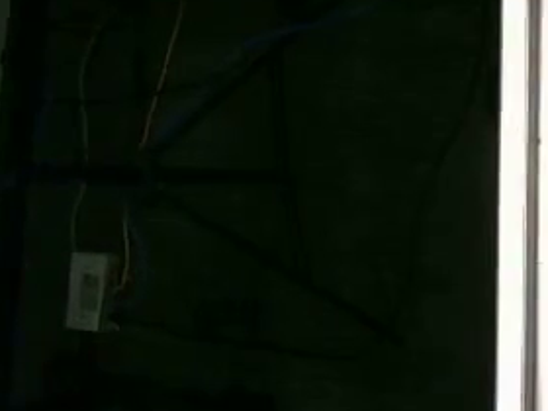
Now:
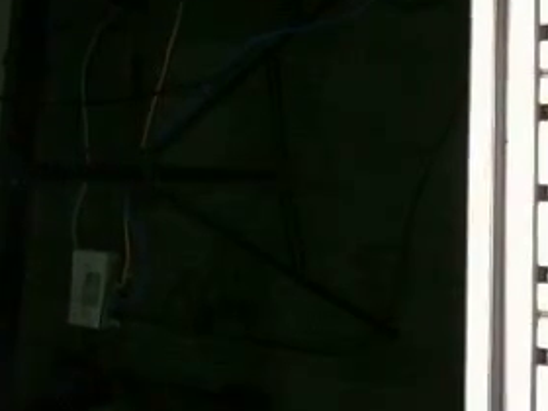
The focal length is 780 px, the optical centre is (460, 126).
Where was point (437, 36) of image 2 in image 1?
[445, 34]
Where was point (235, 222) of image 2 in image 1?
[238, 224]
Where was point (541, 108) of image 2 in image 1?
out of view
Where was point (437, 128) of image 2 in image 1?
[445, 128]
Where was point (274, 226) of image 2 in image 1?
[278, 228]
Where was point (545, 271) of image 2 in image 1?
out of view
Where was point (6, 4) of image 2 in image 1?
[4, 2]
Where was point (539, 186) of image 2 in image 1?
out of view
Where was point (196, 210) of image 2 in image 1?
[197, 212]
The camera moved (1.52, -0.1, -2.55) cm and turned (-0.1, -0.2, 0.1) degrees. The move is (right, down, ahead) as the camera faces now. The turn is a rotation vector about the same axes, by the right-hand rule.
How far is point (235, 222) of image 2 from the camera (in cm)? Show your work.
Same point in image 1: (238, 224)
Lens distortion: small
With the camera's turn undone = (238, 224) rotated by (0.1, 0.2, -0.1) degrees = (241, 223)
Disparity in x = 241 - 235 = 6 px, too small to triangulate
Depth ~ 126.9 cm
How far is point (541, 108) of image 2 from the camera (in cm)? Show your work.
Same point in image 1: out of view, so can't triangulate
Depth ~ 37.6 cm
